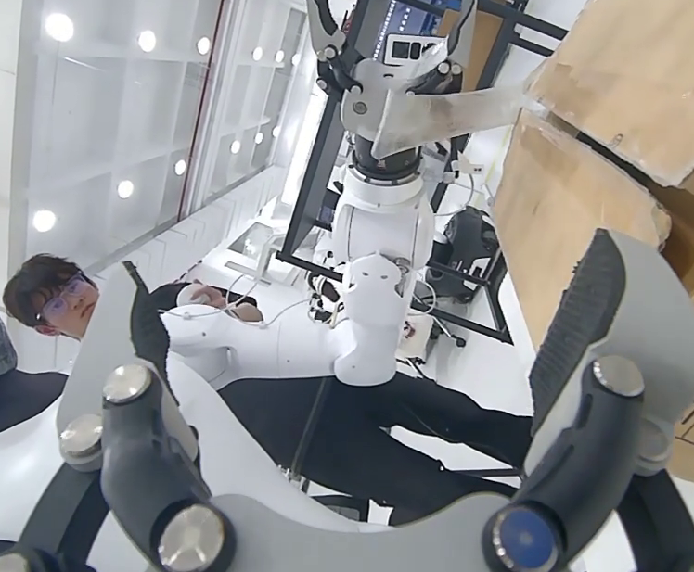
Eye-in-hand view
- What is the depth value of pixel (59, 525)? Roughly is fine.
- 8cm
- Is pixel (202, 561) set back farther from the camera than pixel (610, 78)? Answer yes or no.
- no
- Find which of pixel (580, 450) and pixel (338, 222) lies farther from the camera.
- pixel (338, 222)
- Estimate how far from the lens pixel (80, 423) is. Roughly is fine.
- 9cm
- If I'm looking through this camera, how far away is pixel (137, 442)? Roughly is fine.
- 8cm
